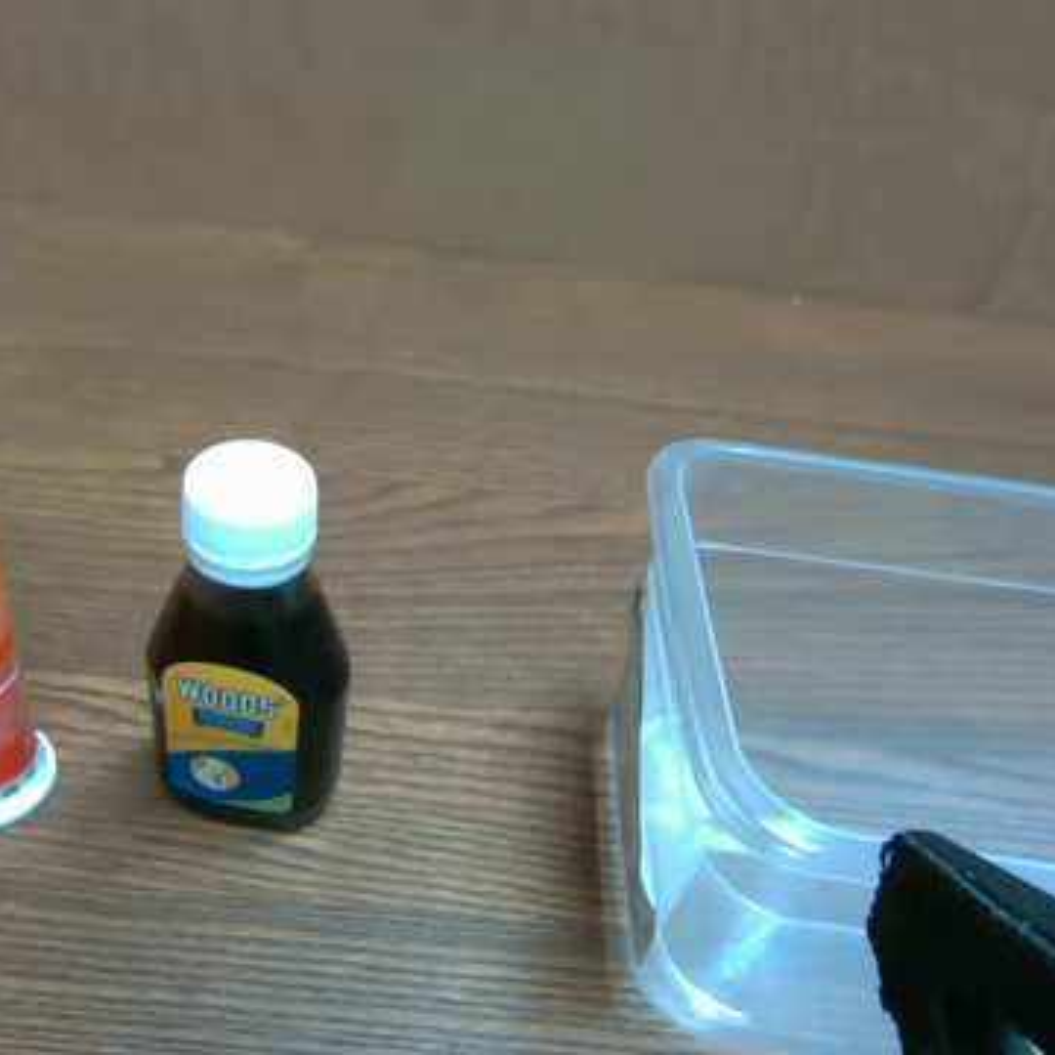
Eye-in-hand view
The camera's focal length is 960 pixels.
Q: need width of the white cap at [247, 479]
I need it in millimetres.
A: That'd be about 28 mm.
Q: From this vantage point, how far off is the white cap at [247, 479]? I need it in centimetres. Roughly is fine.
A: I'd estimate 21 cm.
